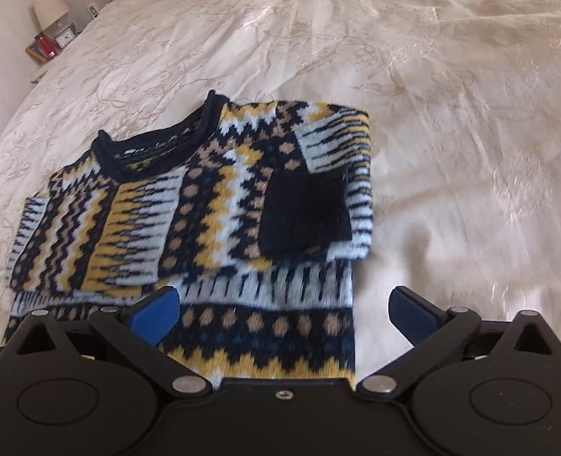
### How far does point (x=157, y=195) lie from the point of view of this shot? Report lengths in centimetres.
The camera is 27.4 centimetres from point (x=157, y=195).

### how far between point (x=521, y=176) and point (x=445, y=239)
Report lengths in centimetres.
Around 7.8 centimetres.

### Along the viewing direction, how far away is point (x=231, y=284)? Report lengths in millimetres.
Close to 216 millimetres.

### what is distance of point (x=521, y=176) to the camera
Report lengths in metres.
Estimated at 0.181 metres.

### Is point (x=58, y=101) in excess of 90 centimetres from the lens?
no

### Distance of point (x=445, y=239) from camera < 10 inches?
yes

